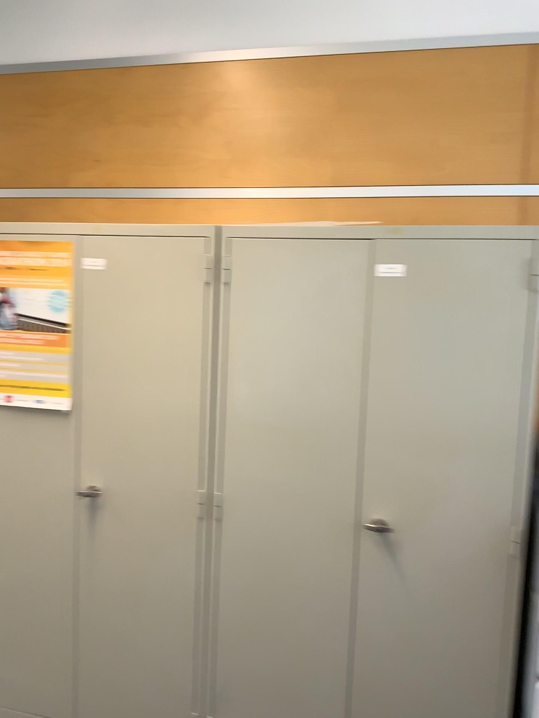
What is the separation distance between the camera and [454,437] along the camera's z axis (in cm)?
184

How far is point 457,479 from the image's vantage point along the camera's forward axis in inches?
72.6

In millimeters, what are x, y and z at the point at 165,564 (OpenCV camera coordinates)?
(-359, 743, 2084)

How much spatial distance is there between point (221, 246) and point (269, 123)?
0.75m

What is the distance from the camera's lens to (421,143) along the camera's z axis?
228 centimetres

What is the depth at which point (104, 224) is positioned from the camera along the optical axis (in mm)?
2076

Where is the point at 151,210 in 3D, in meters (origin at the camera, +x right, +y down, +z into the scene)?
(-0.50, -0.60, 2.55)

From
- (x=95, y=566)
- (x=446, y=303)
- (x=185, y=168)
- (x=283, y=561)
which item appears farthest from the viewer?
(x=185, y=168)

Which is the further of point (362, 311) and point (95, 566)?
point (95, 566)

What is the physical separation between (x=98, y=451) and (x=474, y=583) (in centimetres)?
132

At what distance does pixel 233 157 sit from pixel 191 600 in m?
1.71

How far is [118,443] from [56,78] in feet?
5.40

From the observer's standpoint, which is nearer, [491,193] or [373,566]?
[373,566]

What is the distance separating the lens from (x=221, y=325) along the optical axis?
77.9 inches

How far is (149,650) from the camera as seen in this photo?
2121 mm

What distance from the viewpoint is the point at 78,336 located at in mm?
2096

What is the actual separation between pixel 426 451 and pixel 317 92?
146cm

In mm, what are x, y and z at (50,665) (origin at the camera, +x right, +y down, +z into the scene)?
(-806, 1161, 2209)

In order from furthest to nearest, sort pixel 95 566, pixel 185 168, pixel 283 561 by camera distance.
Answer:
1. pixel 185 168
2. pixel 95 566
3. pixel 283 561

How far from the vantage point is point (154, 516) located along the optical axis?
2.08 meters

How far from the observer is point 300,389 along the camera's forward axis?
76.3 inches

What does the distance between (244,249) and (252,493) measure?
81cm

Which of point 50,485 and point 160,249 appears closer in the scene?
point 160,249
